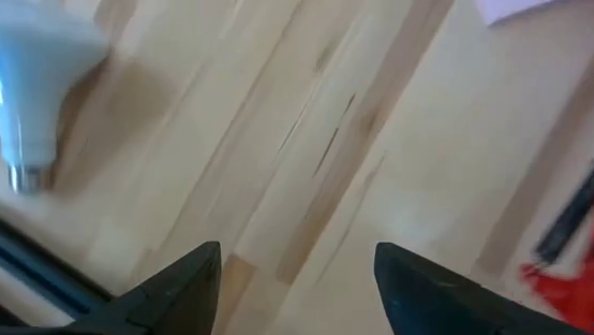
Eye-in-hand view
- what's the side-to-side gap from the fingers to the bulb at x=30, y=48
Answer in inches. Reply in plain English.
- Approximately 6.1 inches left.
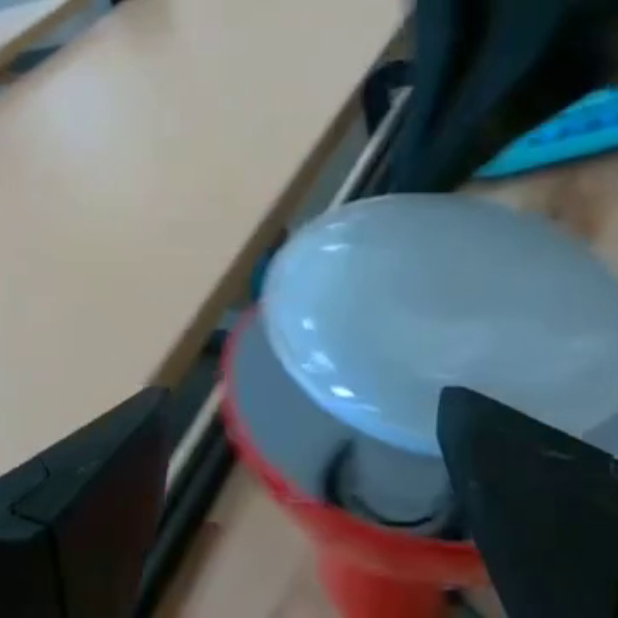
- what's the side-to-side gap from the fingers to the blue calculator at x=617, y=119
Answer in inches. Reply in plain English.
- Approximately 9.3 inches right.
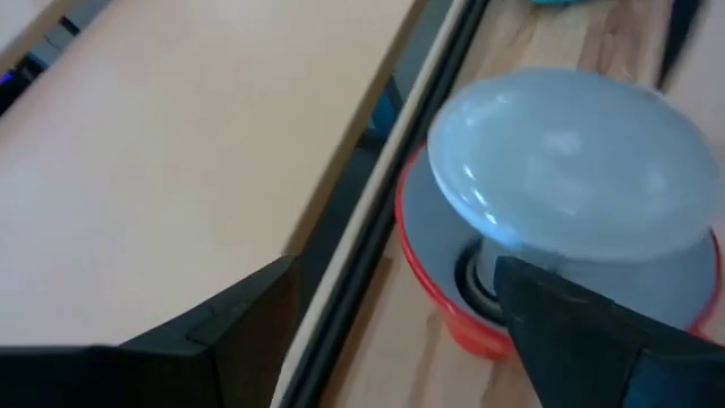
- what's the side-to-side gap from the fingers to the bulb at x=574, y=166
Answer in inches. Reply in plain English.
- Approximately 2.2 inches right.
